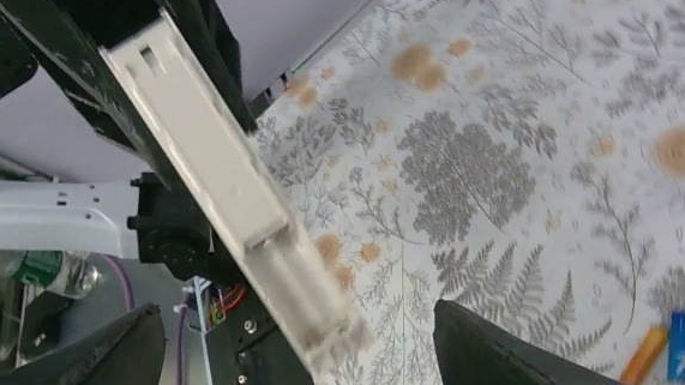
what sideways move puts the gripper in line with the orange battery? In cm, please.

21.2 cm to the right

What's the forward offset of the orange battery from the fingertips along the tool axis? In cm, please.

7.3 cm

